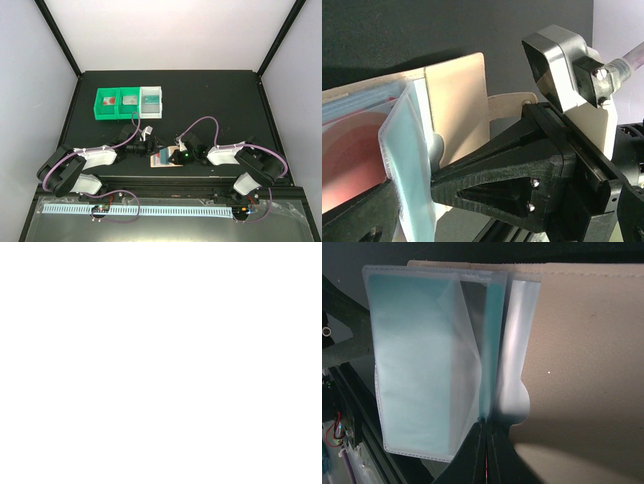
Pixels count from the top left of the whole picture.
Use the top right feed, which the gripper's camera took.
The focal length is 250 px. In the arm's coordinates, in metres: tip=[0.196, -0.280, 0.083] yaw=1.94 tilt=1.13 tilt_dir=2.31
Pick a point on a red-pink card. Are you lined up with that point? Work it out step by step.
Red-pink card: at (338, 160)
Going straight down, the gripper lands at: (416, 175)
Gap right in the picture ≈ -0.023 m
Gap up in the picture ≈ 0.011 m
Picture right, in the arm's axes = (cos(yaw), sin(yaw)) = (cos(1.94), sin(1.94)) = (-0.361, 0.933)
Picture up, in the arm's axes = (-sin(yaw), cos(yaw)) = (-0.933, -0.361)
Move = gap right * picture right + gap up * picture up = -0.023 * (-0.361, 0.933) + 0.011 * (-0.933, -0.361) = (-0.002, -0.025) m
Goal = tip + move = (0.196, -0.280) + (-0.002, -0.025) = (0.194, -0.305) m
Length of the move = sqrt((-0.002)^2 + (-0.025)^2) = 0.025 m
Lined up (within 0.02 m)? 0.025 >= 0.02, so no
